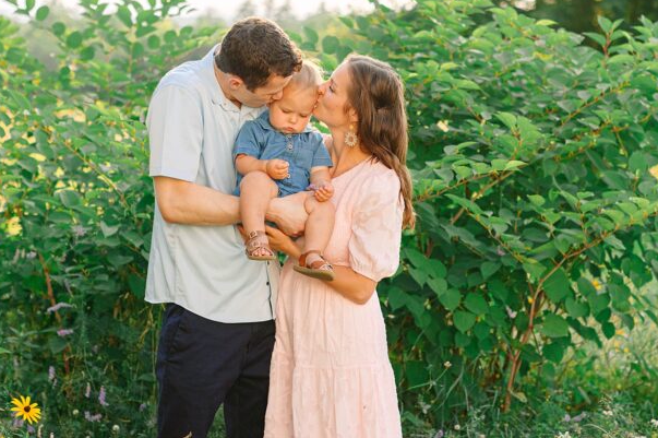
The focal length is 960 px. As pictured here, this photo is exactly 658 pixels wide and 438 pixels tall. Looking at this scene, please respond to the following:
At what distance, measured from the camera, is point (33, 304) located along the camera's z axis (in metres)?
4.69

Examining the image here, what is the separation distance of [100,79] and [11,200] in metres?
0.73

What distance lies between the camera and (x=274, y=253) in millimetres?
3219

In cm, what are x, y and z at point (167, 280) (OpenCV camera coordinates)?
(-52, 20, 314)

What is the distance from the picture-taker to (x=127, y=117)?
4.75 m

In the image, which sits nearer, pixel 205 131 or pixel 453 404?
pixel 205 131

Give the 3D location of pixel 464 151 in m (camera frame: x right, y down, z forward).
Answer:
(0.61, -0.31, 4.32)

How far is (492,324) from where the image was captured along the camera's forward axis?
413 centimetres

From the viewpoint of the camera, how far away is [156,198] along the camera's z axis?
10.0ft

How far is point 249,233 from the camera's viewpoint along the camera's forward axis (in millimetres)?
3019

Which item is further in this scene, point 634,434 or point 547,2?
point 547,2

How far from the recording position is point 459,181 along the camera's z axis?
12.6ft

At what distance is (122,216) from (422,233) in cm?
127

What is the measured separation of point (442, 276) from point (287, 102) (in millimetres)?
1251

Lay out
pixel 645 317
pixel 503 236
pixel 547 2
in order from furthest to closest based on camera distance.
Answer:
pixel 547 2 → pixel 645 317 → pixel 503 236

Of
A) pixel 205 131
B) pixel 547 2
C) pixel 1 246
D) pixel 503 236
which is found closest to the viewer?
pixel 205 131

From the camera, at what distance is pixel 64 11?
2349 cm

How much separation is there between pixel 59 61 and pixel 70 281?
1408 millimetres

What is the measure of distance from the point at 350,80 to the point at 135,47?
80.4 inches

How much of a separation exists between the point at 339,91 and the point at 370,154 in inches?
9.2

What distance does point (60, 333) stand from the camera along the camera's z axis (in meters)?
4.22

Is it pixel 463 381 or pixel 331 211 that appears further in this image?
pixel 463 381

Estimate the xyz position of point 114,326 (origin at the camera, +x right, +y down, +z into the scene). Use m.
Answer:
(-0.96, 0.48, 4.40)
